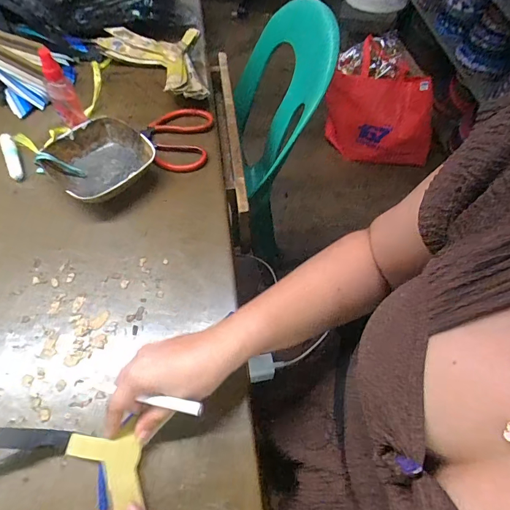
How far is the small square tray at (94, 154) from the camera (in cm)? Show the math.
Edge pixels: (64, 191), (140, 131)
Real size ≈ 13.3 cm
Size in pixels = sqrt((140 - 64)^2 + (191 - 131)^2) = 97 px
Focal length ≈ 370 px
Depth = focal length * real size / size in pixels = 370 * 13.3 / 97 = 50.7 cm
